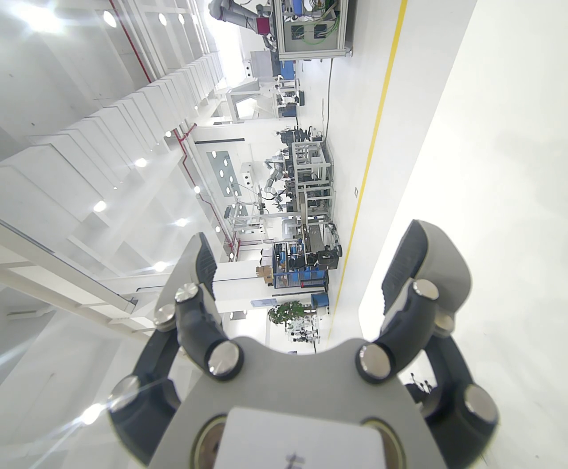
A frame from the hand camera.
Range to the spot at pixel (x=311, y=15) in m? 2.3 m.
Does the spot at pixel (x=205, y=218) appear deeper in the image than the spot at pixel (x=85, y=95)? Yes.
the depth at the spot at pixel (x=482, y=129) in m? 0.2 m.
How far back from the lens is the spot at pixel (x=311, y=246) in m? 4.6 m.
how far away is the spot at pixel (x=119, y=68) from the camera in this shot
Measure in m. 3.6 m.
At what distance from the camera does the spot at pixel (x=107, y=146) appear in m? 2.9 m.
